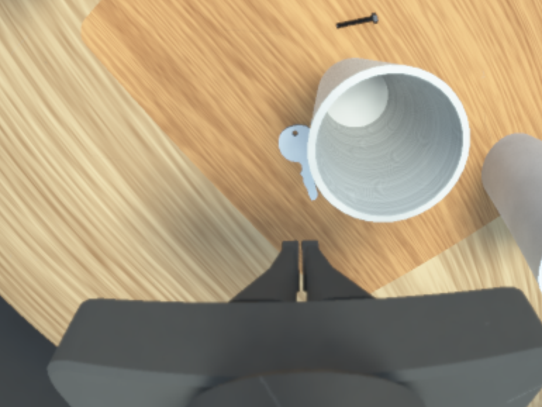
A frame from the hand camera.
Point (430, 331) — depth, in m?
approximately 0.081 m

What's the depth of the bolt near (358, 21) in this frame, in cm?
approximately 19.5 cm

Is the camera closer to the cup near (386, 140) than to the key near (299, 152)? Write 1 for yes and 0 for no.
1

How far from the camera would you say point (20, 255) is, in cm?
approximately 30.8 cm

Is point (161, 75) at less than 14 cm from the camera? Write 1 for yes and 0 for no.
0

